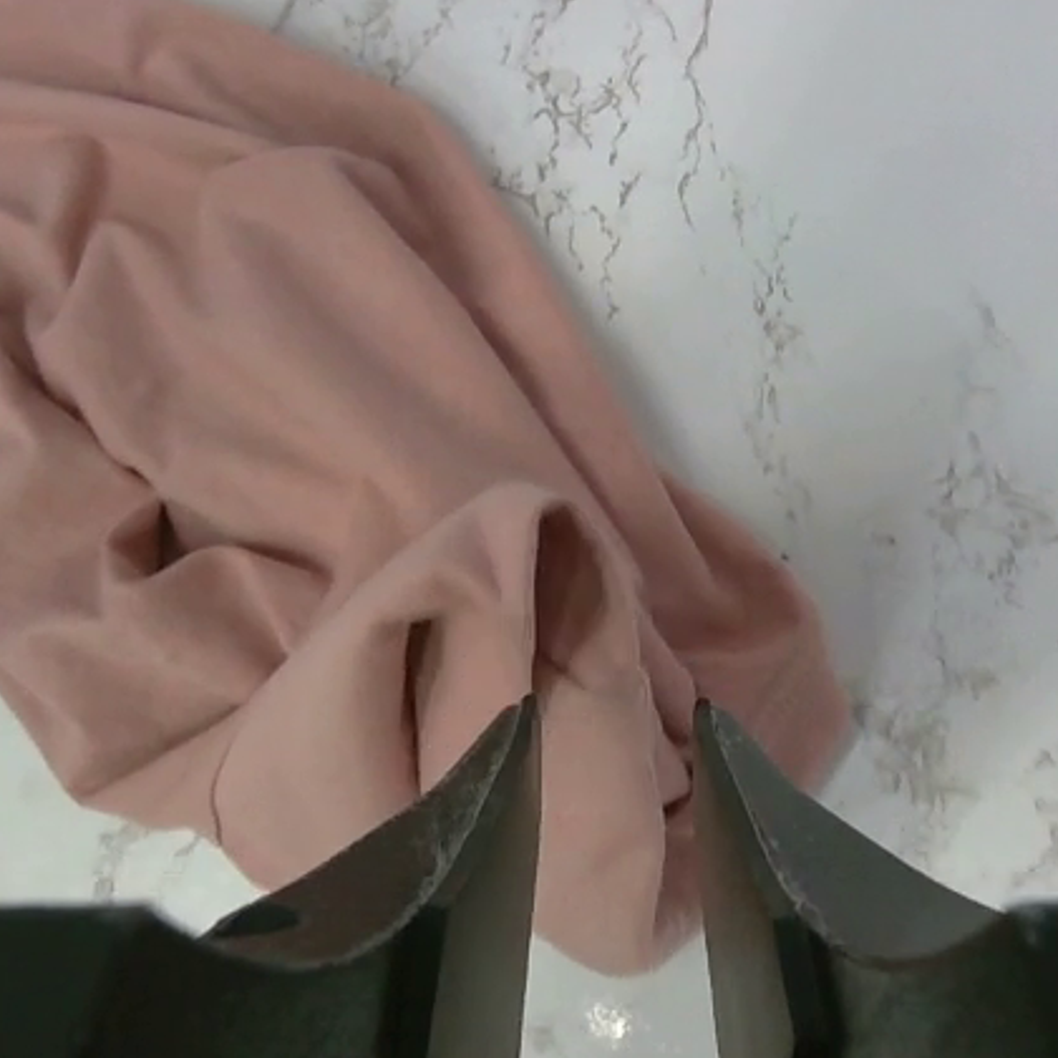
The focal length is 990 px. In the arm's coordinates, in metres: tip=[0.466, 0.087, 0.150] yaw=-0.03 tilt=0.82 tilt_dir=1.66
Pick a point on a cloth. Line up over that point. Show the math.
Cloth: pixel (225, 419)
Where the gripper would land: (666, 659)
Error right in the image: about -0.126 m
Error up in the image: about 0.064 m
Image right, in the arm's axes = (cos(yaw), sin(yaw)) = (cos(-0.03), sin(-0.03)) = (1.000, -0.030)
Image up, in the arm's axes = (-sin(yaw), cos(yaw)) = (0.030, 1.000)
Move = error right * image right + error up * image up = -0.126 * (1.000, -0.030) + 0.064 * (0.030, 1.000) = (-0.124, 0.068) m
Goal = tip + move = (0.466, 0.087) + (-0.124, 0.068) = (0.342, 0.155) m
Length of the move = sqrt((-0.124)^2 + 0.068^2) = 0.141 m
Lined up to begin with (within 0.02 m)? 0.141 >= 0.02, so no
